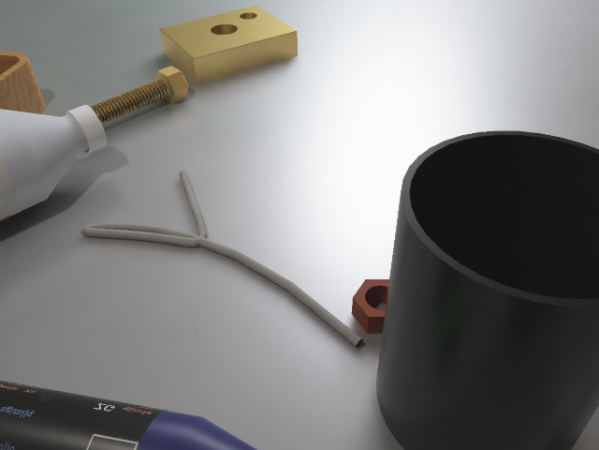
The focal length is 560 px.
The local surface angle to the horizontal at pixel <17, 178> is 81°.
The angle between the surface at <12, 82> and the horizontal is 90°.
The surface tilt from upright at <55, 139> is 29°.
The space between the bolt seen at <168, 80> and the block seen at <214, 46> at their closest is 2.0 centimetres.
